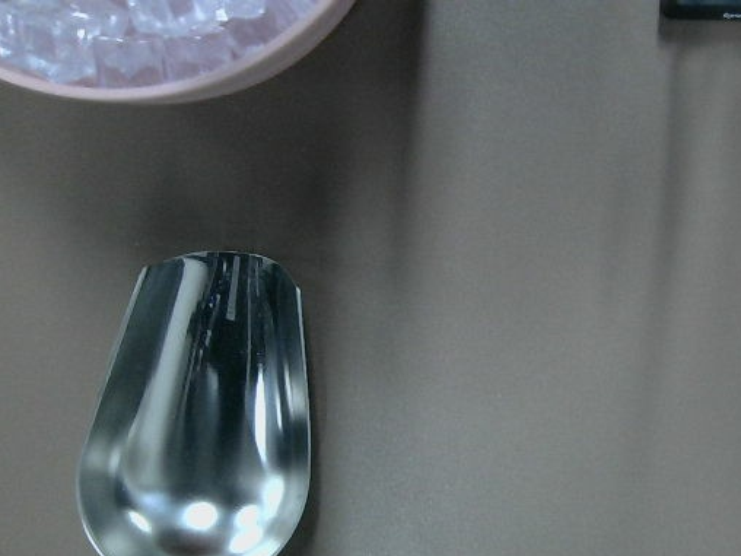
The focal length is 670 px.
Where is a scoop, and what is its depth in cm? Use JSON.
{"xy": [194, 480], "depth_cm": 29.9}
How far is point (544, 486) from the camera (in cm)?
33.4
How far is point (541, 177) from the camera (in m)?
0.318
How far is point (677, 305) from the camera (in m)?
0.326
